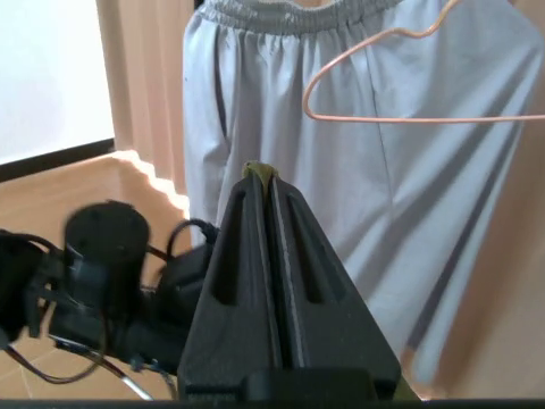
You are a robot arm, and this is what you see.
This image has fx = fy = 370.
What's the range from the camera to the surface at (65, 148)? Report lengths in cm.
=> Roughly 180.4cm
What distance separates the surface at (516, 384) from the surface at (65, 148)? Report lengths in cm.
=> Roughly 197.9cm
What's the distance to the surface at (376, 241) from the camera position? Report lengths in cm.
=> Roughly 62.7cm
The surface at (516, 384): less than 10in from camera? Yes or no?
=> No
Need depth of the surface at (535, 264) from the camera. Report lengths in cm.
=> Roughly 65.5cm
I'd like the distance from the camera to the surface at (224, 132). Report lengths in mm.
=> Roughly 488mm
